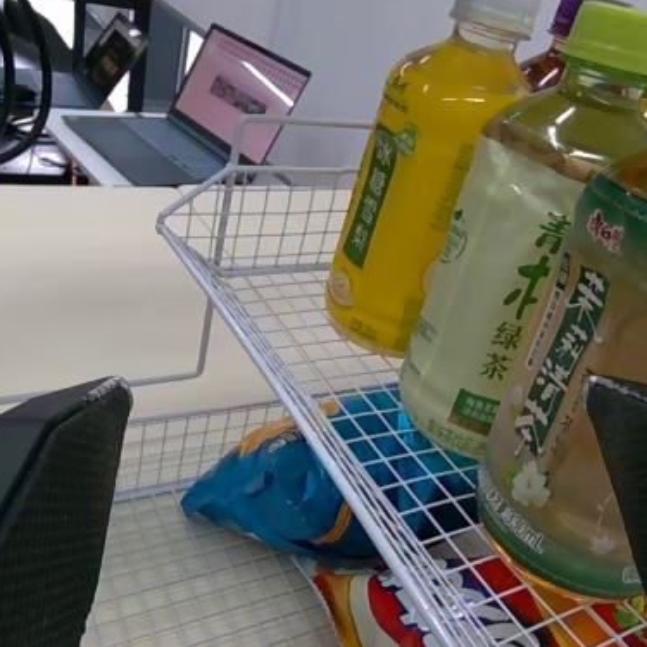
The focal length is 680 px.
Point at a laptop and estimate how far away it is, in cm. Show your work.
Position in the image: (235, 78)
Opposite edges: (111, 162), (282, 57)
Span in pixels = √((282 - 111)² + (162 - 57)²) = 201 px
True span ≈ 34.2 cm
Depth = focal length × true span / span in pixels = 680 × 34.2 / 201 = 115.7 cm
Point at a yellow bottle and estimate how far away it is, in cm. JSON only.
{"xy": [454, 83], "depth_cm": 23.6}
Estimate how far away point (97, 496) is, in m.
0.087
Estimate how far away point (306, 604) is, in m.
0.335
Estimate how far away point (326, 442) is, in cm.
19.4
